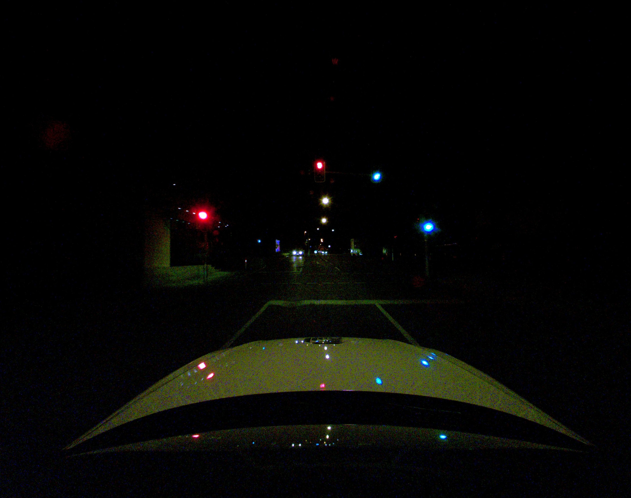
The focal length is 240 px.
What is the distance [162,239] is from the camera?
997 centimetres

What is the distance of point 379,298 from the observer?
7.10 meters

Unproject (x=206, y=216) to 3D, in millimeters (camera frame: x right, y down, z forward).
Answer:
(-5215, -1403, 10879)

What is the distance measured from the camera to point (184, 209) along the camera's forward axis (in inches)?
394

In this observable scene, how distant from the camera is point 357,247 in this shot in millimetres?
34744

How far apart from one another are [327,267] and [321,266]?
977 mm

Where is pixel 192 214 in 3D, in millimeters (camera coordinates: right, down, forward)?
(-6045, -1540, 11197)

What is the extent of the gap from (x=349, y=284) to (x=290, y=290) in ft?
8.92

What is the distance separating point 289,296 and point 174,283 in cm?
580

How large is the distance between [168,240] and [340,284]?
776cm

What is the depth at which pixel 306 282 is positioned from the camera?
34.7ft

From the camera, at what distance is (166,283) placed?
9.99m

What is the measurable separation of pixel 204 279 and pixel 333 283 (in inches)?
228

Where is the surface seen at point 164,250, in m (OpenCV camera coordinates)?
(-6.68, 0.13, 10.15)

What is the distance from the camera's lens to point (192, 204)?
1238 centimetres

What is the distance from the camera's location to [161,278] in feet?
32.6

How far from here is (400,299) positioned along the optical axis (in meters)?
6.85
